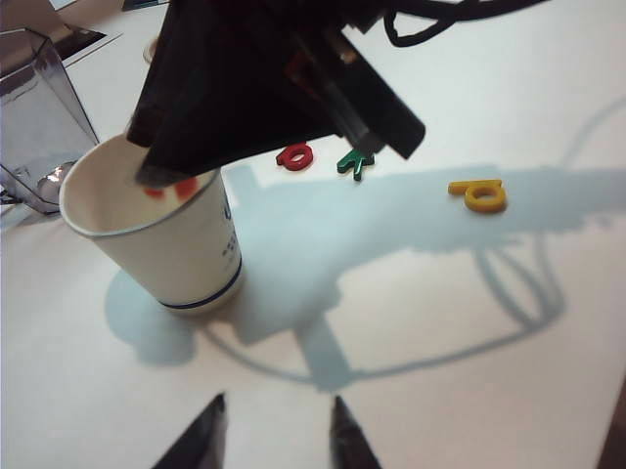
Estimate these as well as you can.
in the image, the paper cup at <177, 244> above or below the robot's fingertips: above
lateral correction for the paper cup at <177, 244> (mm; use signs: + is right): -55
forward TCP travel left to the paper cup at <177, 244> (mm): 105
